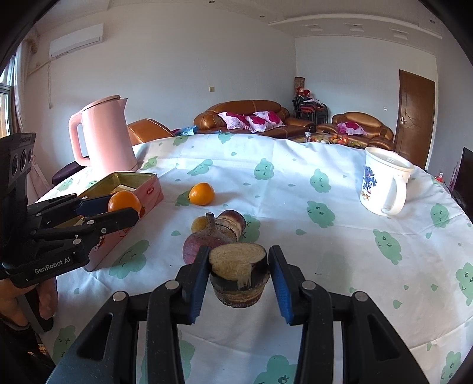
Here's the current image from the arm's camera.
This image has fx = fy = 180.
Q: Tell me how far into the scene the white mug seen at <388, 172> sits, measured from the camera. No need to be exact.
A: 20 cm
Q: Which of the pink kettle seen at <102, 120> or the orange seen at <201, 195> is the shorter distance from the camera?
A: the orange
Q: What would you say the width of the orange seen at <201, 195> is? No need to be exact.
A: 4 cm
